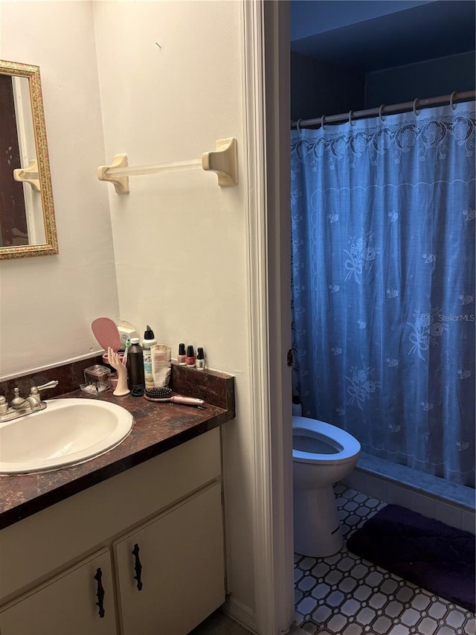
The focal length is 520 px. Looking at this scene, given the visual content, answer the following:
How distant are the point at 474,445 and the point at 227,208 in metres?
1.60

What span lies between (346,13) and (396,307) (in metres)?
1.36

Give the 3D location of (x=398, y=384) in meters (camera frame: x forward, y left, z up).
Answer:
(2.43, -0.76, -0.32)

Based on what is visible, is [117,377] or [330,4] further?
[330,4]

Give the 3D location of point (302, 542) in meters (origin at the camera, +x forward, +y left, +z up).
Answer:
(2.10, -0.26, -0.92)

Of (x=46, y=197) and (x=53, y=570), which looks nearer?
(x=53, y=570)

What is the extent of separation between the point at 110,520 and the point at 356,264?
1603mm

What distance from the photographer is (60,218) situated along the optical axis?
1.68 meters

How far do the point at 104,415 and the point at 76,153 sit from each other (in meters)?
0.86

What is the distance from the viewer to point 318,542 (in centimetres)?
208

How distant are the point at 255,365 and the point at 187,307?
0.32m

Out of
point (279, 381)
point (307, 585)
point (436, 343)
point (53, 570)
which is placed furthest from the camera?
point (436, 343)

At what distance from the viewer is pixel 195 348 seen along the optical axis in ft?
5.48

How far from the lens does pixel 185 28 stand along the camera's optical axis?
145 centimetres

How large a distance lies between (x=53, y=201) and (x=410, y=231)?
1.47m

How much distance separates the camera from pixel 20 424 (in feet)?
4.87

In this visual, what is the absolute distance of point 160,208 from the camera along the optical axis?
1.64 meters

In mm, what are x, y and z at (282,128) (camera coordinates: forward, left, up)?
(1385, -121, 508)

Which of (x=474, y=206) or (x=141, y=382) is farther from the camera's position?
(x=474, y=206)

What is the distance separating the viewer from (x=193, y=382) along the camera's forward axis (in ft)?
5.37

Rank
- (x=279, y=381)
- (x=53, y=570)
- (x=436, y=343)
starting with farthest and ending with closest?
(x=436, y=343) → (x=279, y=381) → (x=53, y=570)

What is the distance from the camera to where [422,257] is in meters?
2.23

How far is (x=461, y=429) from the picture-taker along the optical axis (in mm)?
2291
